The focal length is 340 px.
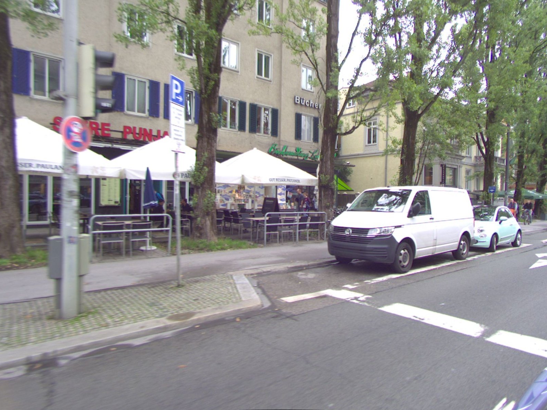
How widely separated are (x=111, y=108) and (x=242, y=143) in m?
14.6

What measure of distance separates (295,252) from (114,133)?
10.2 meters

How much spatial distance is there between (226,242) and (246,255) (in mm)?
1779

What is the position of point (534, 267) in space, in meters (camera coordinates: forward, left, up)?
(7.84, -6.16, -1.42)

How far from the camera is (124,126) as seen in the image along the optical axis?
45.6ft

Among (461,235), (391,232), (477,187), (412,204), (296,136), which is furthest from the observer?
(477,187)

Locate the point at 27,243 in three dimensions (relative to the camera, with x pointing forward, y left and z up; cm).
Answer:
(947, 670, -100)

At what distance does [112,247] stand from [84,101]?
5.64 meters

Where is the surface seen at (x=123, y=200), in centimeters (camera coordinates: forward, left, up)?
(1503, 652, 18)

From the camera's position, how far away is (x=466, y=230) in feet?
29.8

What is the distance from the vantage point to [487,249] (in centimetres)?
1086

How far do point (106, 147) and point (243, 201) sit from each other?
7.22 meters

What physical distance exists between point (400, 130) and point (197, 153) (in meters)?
23.0

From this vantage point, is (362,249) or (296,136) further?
(296,136)

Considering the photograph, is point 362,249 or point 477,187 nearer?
point 362,249

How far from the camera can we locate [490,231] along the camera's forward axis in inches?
418

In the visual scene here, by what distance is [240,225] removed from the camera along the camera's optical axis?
12535mm

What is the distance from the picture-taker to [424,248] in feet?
25.5

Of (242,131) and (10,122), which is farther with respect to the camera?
(242,131)

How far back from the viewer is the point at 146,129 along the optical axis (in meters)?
15.7

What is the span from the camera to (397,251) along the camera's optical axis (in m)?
7.15

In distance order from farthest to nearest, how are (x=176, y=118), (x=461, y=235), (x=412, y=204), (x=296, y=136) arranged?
(x=296, y=136)
(x=461, y=235)
(x=412, y=204)
(x=176, y=118)

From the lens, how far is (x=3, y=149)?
7.23 meters
